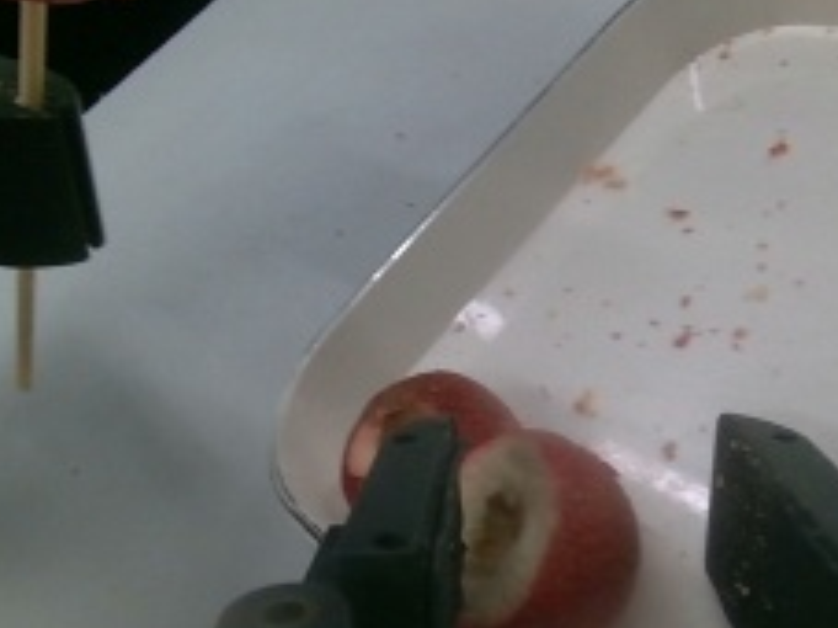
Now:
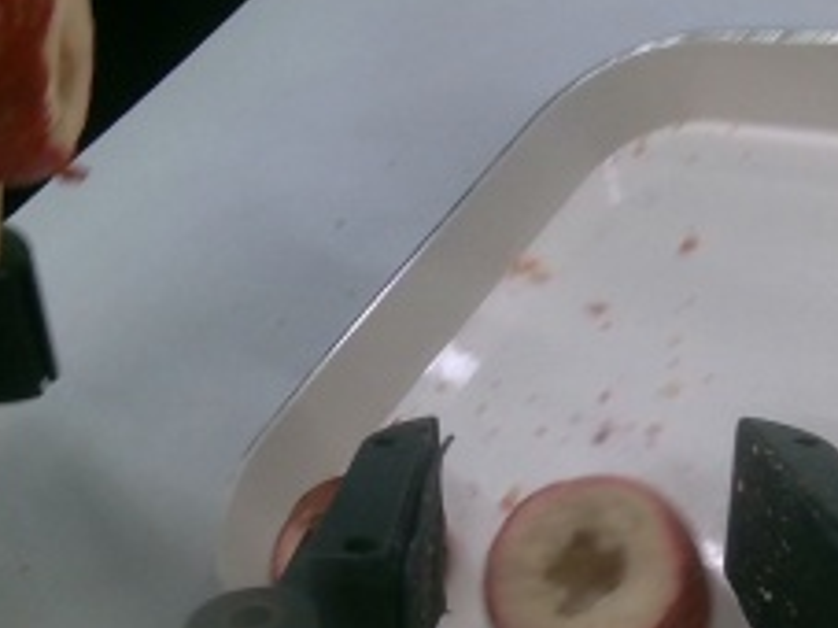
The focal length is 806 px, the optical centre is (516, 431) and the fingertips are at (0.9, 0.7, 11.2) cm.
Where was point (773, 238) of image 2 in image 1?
out of view
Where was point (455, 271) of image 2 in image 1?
[527, 176]
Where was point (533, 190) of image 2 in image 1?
[611, 94]
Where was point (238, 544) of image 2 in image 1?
[298, 448]
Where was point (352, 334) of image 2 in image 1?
[409, 246]
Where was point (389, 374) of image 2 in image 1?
[452, 284]
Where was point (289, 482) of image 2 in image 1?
[353, 391]
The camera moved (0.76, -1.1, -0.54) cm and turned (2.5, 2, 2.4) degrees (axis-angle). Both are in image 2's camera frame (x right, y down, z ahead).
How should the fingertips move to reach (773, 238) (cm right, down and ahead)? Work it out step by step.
In image 1: out of view, so can't triangulate
Depth by eye ≈ 15.0 cm
Right of the camera = (x - centre x) * depth / focal length = (773 - 516) * 15.0 / 806 = 4.8 cm
Down from the camera = (y - centre y) * depth / focal length = (238 - 431) * 15.0 / 806 = -3.6 cm
Offset = (right, down, depth) - fingertips = (4.8, -3.6, 15.0) - (0.9, 0.7, 11.2) = (3.9, -4.3, 3.8) cm
Between the fingers? no
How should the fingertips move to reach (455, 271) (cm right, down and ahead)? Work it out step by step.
In image 1: (527, 176)
Lens distortion: small
Corrected for the turn = (527, 176) rotated by (-2.5, -2, -2.4) degrees = (489, 214)
Parallax in y = 214 - 271 = -57 px
Pixels from centre = 214 - 431 = -217 px
Depth = (focal length * move down - pixels from centre * move ahead) / parallax = (806 * (-1.1) - (-217) * (-0.54)) / (-57) = (-886.6 - 117.18) / (-57) = -1003.78 / (-57) = 17.6 cm
Right of the camera = (x - centre x) * depth / focal length = (455 - 516) * 17.6 / 806 = -1.3 cm
Down from the camera = (y - centre y) * depth / focal length = (271 - 431) * 17.6 / 806 = -3.5 cm
Offset = (right, down, depth) - fingertips = (-1.3, -3.5, 17.6) - (0.9, 0.7, 11.2) = (-2.2, -4.2, 6.4) cm
Between the fingers? no
